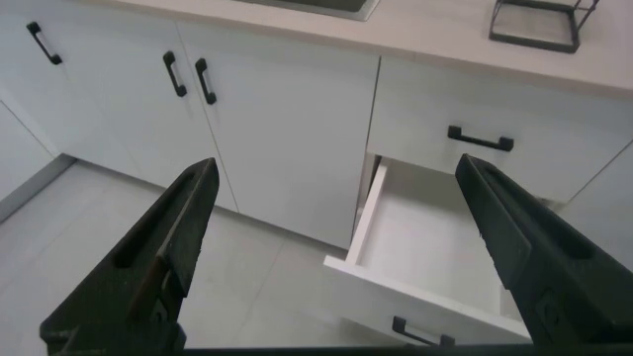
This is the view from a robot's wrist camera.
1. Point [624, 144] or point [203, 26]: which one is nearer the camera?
point [624, 144]
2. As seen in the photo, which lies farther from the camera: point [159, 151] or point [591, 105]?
point [159, 151]
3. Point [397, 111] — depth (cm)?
about 54.1cm
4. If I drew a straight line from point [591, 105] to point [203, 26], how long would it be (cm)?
about 58.2cm
